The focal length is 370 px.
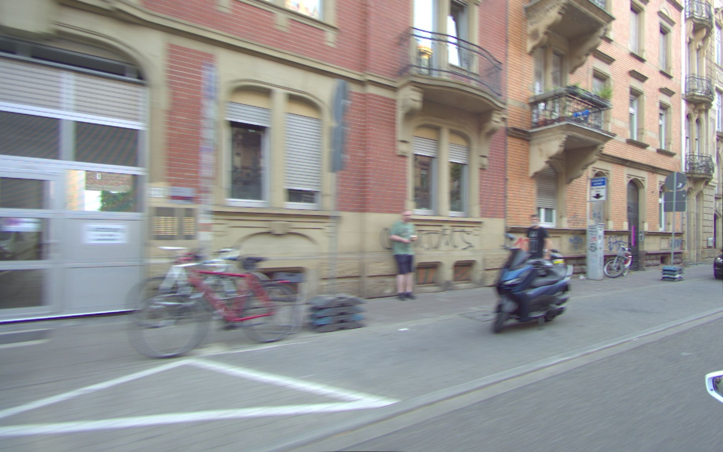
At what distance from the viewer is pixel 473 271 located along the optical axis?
371 inches

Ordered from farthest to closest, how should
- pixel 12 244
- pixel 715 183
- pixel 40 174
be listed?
pixel 715 183, pixel 12 244, pixel 40 174

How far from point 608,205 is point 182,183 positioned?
14345 millimetres

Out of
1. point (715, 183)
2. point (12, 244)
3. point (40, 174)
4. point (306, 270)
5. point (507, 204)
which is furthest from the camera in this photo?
point (715, 183)

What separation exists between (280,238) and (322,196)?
118cm

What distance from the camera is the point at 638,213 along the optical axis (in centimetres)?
1541

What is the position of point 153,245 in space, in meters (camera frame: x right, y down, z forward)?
(-3.25, 0.24, 5.72)

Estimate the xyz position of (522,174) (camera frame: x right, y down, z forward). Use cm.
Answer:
(455, -152, 1069)

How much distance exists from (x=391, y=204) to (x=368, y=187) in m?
0.67

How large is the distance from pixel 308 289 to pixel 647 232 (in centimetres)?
1575

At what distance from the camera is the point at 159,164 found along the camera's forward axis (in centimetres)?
574

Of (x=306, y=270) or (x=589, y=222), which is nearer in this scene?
(x=306, y=270)

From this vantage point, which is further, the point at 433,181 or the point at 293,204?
the point at 433,181

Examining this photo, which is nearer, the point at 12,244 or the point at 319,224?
the point at 319,224

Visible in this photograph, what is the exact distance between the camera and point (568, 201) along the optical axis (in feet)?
39.5

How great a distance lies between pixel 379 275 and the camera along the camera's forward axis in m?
7.73

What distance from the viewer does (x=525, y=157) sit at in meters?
10.8

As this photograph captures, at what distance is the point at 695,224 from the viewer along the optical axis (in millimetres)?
19089

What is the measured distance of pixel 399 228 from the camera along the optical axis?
25.7 feet

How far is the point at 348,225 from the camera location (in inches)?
299

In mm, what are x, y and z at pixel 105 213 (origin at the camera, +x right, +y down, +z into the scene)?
(-3890, -228, 5564)

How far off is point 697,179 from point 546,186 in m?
12.3

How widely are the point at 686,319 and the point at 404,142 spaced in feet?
19.8
